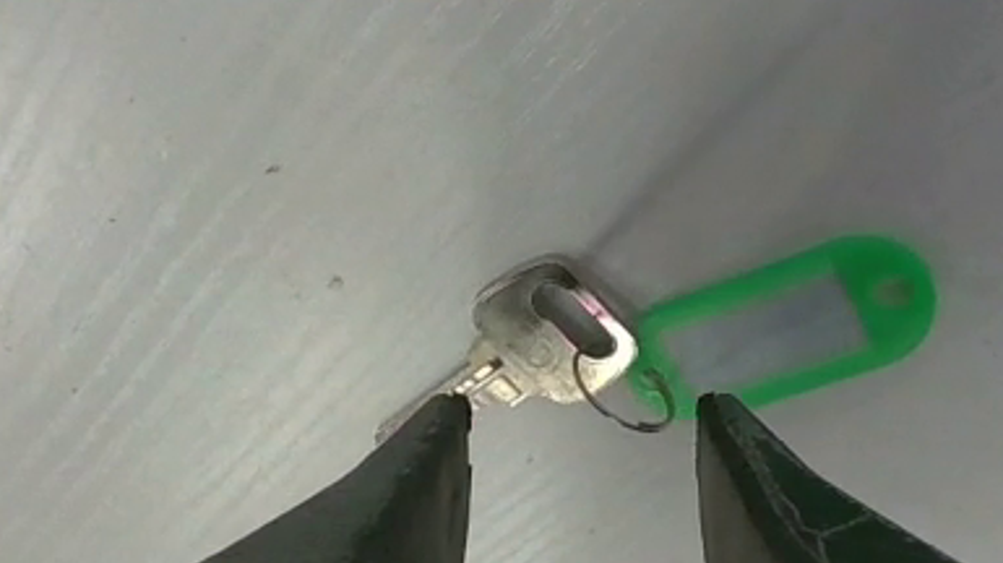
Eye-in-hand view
(1) Longest side of the green-tagged key — how long (mm)? Roughly is fine.
Solution: 49mm or so.
